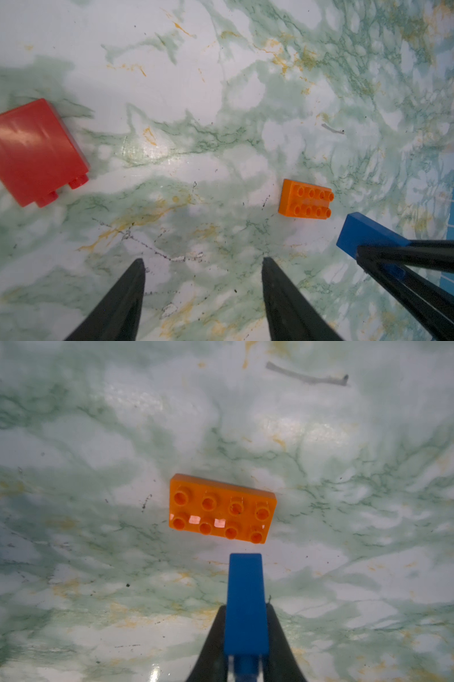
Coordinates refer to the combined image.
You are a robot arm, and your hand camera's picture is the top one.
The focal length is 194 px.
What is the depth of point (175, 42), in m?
0.132
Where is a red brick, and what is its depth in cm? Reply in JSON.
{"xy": [27, 152], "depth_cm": 9.2}
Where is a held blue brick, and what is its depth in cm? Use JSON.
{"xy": [364, 235], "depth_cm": 15.9}
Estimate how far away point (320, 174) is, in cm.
21.3
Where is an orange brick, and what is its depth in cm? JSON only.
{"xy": [305, 198], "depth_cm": 18.9}
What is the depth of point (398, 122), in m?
0.290
